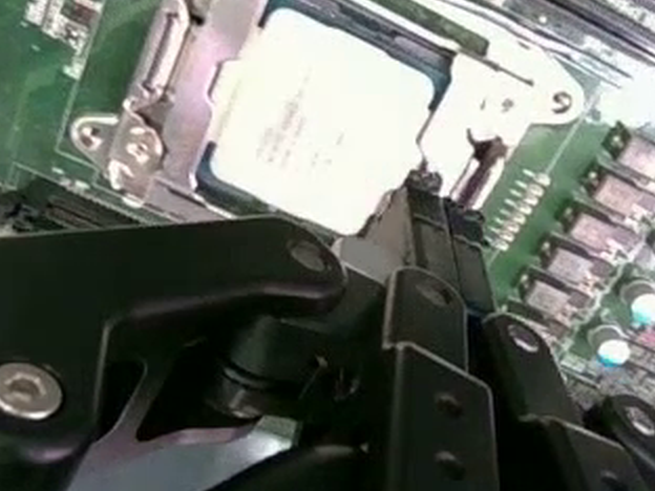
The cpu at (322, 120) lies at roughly 7.3 inches from the camera.
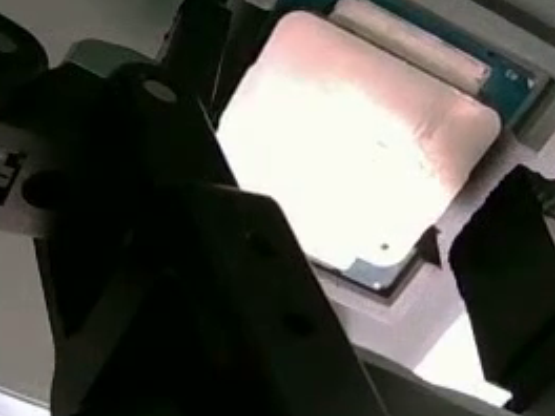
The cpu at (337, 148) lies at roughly 5.7 inches from the camera.
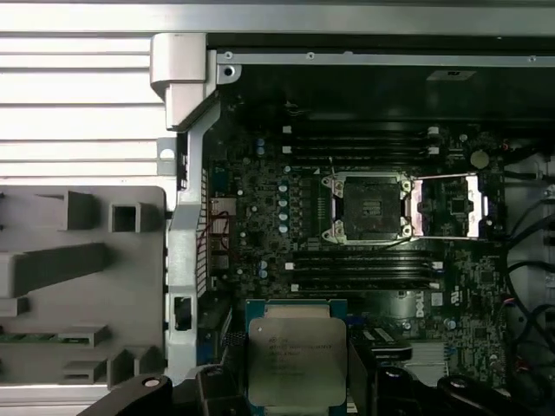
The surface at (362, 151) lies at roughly 14.0 inches from the camera.
